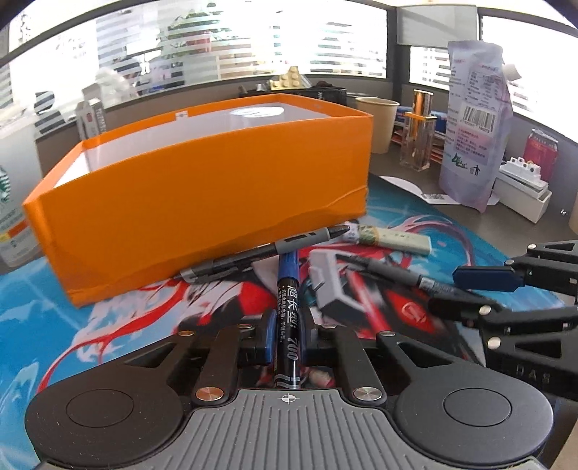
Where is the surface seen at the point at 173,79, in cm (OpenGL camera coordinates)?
(-22.1, 32.4, -40.3)

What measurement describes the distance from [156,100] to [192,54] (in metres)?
0.11

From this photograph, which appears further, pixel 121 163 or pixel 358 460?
pixel 121 163

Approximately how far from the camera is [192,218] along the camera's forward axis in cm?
18.2

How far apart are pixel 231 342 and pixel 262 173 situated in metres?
0.13

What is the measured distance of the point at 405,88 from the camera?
1.862 feet

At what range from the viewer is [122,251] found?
169mm

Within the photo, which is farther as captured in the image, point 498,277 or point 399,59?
point 399,59

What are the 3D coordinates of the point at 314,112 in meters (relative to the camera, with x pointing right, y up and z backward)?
(0.029, 0.162, -0.289)

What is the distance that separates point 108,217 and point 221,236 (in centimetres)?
8.7

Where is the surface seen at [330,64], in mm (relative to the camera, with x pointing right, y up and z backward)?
(90, 420, -504)

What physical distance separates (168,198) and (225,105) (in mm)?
220

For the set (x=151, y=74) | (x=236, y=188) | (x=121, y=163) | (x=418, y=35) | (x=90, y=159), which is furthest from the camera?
(x=418, y=35)

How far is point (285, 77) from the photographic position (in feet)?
1.55

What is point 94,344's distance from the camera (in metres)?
0.15

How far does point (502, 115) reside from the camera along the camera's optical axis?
0.20m

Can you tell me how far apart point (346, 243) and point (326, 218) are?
2.9 centimetres

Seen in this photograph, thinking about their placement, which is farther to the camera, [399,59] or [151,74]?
[399,59]

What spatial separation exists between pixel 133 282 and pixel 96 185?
0.280ft

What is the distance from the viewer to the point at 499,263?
20.5cm

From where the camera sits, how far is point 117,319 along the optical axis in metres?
0.17

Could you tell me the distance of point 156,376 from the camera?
62mm

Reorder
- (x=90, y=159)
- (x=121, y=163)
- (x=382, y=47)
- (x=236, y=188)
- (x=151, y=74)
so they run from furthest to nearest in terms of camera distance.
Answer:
(x=382, y=47)
(x=151, y=74)
(x=90, y=159)
(x=236, y=188)
(x=121, y=163)
